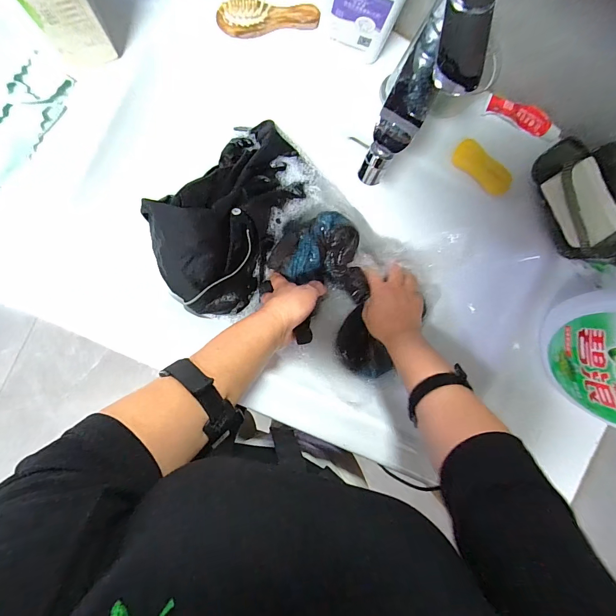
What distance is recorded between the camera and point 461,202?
506mm

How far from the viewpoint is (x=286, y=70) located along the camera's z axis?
48.5cm

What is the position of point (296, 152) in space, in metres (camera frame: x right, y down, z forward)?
(-0.017, -0.226, 0.509)

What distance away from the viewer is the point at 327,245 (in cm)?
52.9

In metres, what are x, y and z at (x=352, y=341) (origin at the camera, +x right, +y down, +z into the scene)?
(0.071, 0.054, 0.562)

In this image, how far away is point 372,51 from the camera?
447 mm

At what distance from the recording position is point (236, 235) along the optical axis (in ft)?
1.573

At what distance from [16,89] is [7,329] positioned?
107.5 centimetres

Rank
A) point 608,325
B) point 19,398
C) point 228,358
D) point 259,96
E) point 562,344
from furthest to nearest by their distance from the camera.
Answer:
point 19,398
point 259,96
point 562,344
point 608,325
point 228,358

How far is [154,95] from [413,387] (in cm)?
49.4

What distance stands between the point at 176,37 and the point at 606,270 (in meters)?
0.638

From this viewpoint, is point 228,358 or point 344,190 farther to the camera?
point 344,190

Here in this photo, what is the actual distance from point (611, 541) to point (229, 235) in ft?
2.163

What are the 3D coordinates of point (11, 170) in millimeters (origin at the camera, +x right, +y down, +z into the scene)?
(-335, -156, 395)

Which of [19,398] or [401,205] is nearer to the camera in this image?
[401,205]

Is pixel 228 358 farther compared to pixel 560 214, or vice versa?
pixel 560 214

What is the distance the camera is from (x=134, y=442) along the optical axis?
268mm

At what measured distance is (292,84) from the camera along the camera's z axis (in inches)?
19.55

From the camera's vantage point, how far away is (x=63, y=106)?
401 mm

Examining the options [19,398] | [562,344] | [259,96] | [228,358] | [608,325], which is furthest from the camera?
[19,398]

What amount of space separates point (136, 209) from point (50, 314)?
16.7 cm

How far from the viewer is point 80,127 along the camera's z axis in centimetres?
41.4

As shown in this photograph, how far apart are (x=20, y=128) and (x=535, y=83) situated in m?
0.608
